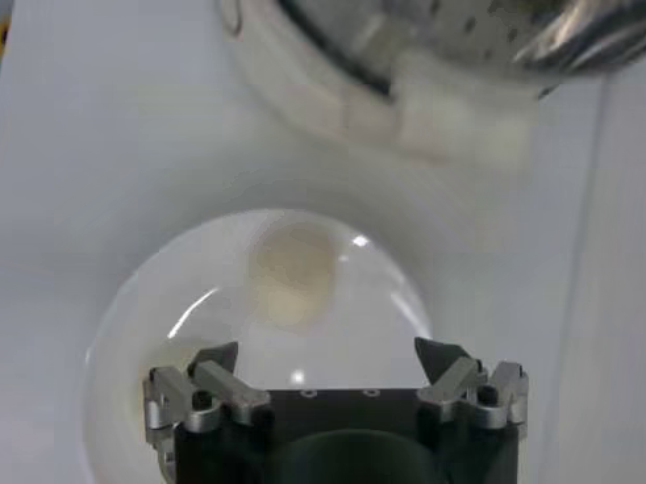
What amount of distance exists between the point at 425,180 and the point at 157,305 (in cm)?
27.8

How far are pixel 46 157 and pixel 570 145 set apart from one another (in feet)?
1.720

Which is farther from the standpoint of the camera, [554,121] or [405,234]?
[554,121]

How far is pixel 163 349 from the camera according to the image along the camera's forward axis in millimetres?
354

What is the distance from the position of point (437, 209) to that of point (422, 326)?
11.9 cm

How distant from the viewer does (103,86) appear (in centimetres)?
34.5

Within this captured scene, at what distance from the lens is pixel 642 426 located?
1.348ft

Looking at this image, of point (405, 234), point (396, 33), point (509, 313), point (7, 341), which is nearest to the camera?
point (396, 33)

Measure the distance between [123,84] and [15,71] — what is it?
0.077 meters

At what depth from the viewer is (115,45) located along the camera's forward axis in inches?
13.70

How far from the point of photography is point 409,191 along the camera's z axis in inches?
17.05

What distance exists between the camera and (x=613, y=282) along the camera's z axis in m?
0.465

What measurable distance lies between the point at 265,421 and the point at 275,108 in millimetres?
302

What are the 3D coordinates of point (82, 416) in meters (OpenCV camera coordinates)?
(-0.185, 0.133, 0.321)

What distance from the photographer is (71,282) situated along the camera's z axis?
0.338 metres

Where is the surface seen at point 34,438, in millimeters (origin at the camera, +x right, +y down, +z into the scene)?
(-228, 155, 329)

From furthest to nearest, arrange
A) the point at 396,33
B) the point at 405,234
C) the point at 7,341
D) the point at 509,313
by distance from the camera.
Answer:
the point at 509,313
the point at 405,234
the point at 7,341
the point at 396,33

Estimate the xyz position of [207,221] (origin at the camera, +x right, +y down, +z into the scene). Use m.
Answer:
(-0.100, -0.017, 0.371)

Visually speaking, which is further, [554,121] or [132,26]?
[554,121]

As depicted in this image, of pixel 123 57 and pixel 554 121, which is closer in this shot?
pixel 123 57

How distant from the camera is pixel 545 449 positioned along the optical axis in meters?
0.489

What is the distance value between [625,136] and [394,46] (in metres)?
0.409

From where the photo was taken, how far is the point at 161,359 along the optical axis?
1.155 feet
